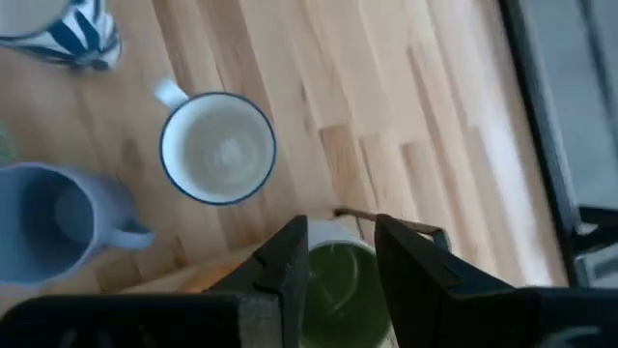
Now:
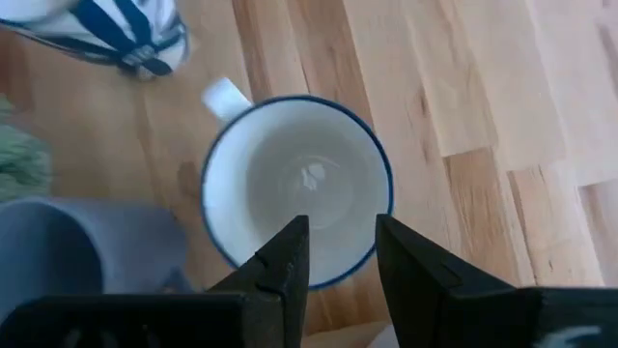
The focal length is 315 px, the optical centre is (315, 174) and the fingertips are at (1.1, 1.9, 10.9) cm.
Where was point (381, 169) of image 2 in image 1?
[271, 143]
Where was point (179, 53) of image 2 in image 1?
[116, 54]
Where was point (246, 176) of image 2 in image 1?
[184, 148]
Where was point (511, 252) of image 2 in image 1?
[362, 190]
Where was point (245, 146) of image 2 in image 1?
[182, 127]
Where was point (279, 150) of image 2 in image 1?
[207, 127]
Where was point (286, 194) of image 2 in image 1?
[212, 156]
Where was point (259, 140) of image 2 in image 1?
[191, 123]
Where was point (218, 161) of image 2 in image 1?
[167, 139]
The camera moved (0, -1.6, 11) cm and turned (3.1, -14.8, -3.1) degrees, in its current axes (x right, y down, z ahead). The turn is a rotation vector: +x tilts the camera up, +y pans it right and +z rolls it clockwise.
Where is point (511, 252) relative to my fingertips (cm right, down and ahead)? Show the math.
In image 1: (362, 190)
Lens distortion: small
Corrected for the turn = (362, 190) rotated by (-3.1, 14.8, 3.1) degrees = (449, 214)
Disparity in x = 449 - 511 = -62 px
Pixels from centre = 449 - 315 = 134 px
Depth = (focal length × move right - pixels from centre × move ahead) / disparity = (315 × 0 - 134 × 11) / (-62) = (0 - 1474) / (-62) = -1474 / (-62) = 23.8 cm
Right of the camera ≈ 15.0 cm
Down from the camera ≈ 6.0 cm
From the fingertips = (right, down, depth) - fingertips = (15.0, 6.0, 23.8) - (1.1, 1.9, 10.9) = (13.9, 4.1, 12.9) cm
Would closing now pinch that exact spot? no
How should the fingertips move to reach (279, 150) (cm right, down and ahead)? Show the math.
In image 1: (207, 127)
Lens distortion: small, but there's too little parallax to triangulate reliably
Depth ≈ 15.2 cm
Right of the camera = (x - centre x) × depth / focal length = (279 - 315) × 15.2 / 315 = -1.7 cm
Down from the camera = (y - centre y) × depth / focal length = (150 - 174) × 15.2 / 315 = -1.2 cm
From the fingertips = (right, down, depth) - fingertips = (-1.7, -1.2, 15.2) - (1.1, 1.9, 10.9) = (-2.8, -3.1, 4.3) cm
Would closing now pinch that exact spot? no
